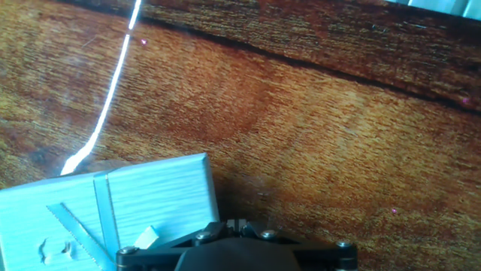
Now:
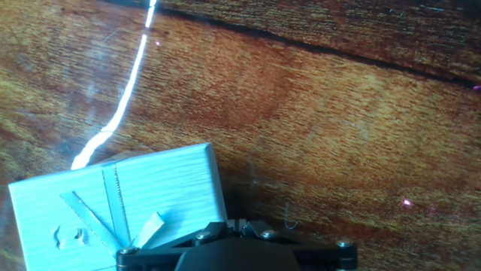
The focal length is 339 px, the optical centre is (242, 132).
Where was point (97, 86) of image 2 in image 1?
[72, 93]
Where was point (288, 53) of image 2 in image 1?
[269, 66]
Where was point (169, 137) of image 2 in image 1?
[145, 148]
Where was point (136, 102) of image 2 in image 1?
[112, 112]
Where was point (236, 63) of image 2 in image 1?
[215, 75]
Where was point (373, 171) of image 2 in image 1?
[351, 189]
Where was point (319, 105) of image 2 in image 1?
[298, 120]
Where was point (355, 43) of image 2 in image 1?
[337, 58]
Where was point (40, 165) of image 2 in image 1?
[13, 173]
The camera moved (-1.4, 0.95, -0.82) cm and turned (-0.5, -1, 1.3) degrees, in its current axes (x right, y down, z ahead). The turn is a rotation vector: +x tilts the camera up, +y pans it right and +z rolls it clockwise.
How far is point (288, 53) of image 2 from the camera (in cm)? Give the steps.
Same point in image 1: (269, 66)
Lens distortion: small
Without the rotation = (269, 66) rotated by (0.5, 1, -1.3) degrees = (273, 62)
Shift in x = 273 - 288 = -15 px
Pixels from centre = 273 - 242 = 31 px
Depth = (focal length * move right - pixels from centre * move ahead) / shift = (339 * (-1.4) - 31 * (-0.82)) / (-15) = (-474.6 - (-25.42)) / (-15) = -449.18 / (-15) = 29.9 cm
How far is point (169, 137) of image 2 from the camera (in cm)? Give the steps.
Same point in image 1: (145, 148)
Lens distortion: small
Without the rotation = (145, 148) rotated by (0.5, 1, -1.3) degrees = (152, 147)
Shift in x = 152 - 169 = -17 px
Pixels from centre = 152 - 242 = -90 px
Depth = (focal length * move right - pixels from centre * move ahead) / shift = (339 * (-1.4) - (-90) * (-0.82)) / (-17) = (-474.6 - 73.8) / (-17) = -548.4 / (-17) = 32.3 cm
